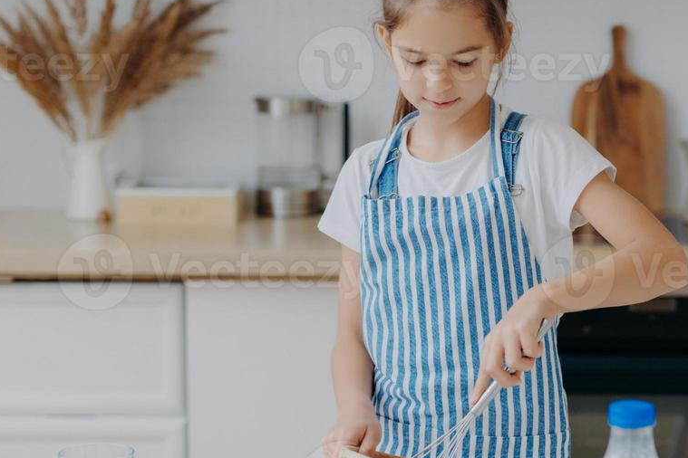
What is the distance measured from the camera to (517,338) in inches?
49.2

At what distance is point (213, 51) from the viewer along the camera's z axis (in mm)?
3041

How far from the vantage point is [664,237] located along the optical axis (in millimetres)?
1471

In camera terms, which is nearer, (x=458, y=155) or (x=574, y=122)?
(x=458, y=155)

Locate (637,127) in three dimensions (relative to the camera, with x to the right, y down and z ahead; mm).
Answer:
(611, -212, 2952)

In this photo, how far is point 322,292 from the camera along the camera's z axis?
2487 millimetres

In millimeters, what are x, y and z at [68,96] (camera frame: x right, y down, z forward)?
(-575, -276, 3015)

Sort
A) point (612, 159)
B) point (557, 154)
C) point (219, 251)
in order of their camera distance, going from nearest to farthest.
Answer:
point (557, 154), point (219, 251), point (612, 159)

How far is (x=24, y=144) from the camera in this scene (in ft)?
10.1

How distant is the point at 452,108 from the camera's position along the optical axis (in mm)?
1507

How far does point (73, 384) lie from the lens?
2.53 m

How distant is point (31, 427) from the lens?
99.5 inches

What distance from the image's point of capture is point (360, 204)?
67.4 inches

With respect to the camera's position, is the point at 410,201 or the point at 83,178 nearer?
the point at 410,201

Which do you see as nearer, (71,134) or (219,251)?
(219,251)

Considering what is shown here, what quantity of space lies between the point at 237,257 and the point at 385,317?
2.70 ft

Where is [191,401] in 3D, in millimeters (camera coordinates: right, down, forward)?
(-270, 306, 2520)

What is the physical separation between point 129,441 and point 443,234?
108cm

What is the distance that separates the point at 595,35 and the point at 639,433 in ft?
6.66

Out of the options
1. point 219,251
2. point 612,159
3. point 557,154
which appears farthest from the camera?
point 612,159

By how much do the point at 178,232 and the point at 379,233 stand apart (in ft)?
3.50

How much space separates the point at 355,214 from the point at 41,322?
0.99m

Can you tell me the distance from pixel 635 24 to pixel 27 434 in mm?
1484
